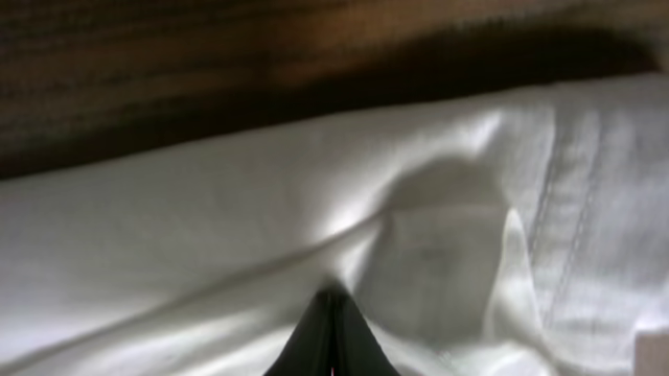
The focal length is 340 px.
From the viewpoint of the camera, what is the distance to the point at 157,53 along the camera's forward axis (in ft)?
0.221

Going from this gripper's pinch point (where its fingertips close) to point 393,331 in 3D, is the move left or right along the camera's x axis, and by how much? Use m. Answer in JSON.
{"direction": "right", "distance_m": 0.019}

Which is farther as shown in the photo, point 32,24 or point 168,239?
point 168,239

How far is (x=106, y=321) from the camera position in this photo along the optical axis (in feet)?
0.323

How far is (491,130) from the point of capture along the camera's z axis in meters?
0.073

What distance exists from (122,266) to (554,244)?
0.115m

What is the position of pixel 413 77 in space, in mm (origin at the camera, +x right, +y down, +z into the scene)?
(17, -22, 69)

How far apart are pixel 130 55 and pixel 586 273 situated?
0.125m

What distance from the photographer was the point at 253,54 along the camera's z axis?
6.7 cm

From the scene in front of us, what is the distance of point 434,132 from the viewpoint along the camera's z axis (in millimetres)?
74

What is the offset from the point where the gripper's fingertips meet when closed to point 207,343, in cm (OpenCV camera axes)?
(-3.8, 1.3, 0.8)

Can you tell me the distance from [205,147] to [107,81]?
23mm

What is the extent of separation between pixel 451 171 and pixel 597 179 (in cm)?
3.4

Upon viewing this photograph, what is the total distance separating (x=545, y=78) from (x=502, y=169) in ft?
0.068

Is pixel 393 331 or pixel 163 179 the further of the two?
pixel 393 331

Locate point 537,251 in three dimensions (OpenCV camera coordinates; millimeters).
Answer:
(55, 17, 90)

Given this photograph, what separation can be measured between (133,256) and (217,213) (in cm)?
2.7

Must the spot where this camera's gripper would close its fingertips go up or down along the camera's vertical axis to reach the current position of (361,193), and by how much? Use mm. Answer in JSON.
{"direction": "up", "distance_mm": 33}

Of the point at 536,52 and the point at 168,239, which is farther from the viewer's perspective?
the point at 168,239

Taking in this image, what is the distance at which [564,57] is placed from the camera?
0.219ft

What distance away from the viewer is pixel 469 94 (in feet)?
0.233

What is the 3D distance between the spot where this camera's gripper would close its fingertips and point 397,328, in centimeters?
2.3

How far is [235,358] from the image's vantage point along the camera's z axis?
0.106 meters

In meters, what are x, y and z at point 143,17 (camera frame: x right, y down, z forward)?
(-0.036, -0.032, 0.064)

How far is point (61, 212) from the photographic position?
84mm
